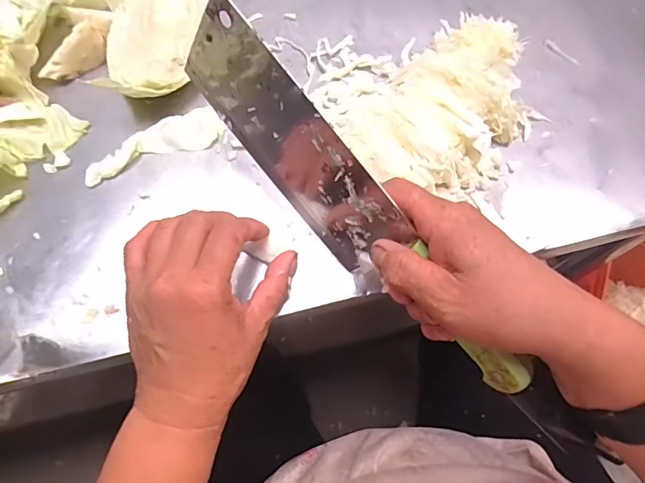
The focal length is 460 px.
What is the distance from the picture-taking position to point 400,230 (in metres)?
0.27

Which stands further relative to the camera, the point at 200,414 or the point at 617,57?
the point at 617,57

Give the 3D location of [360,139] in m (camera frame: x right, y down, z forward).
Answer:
(0.029, -0.078, 0.353)

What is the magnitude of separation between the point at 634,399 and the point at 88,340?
1.055 feet

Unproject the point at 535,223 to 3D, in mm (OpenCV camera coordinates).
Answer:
(165, -14, 352)

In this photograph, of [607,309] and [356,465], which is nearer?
[607,309]

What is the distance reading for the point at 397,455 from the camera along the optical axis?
0.42 meters

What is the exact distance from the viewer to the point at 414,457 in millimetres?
415

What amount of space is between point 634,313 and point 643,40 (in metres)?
0.64

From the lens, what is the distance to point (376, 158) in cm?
34.6

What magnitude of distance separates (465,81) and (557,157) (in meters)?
0.10

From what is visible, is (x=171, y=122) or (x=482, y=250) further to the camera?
(x=171, y=122)

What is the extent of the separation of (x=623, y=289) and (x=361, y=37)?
79.8cm

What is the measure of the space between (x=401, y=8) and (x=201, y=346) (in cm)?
37.3

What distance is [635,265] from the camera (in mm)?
897

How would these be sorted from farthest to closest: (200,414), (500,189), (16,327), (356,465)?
(356,465)
(500,189)
(16,327)
(200,414)

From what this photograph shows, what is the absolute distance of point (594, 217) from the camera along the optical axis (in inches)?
14.22

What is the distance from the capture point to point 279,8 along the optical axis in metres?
0.45

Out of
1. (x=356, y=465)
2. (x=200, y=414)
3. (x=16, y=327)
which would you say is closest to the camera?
(x=200, y=414)

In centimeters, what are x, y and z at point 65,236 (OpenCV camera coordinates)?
(-18.2, -0.3, 33.8)

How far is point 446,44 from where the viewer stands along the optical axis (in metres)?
0.38

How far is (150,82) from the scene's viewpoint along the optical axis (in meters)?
0.36

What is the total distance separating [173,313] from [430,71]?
27.4cm
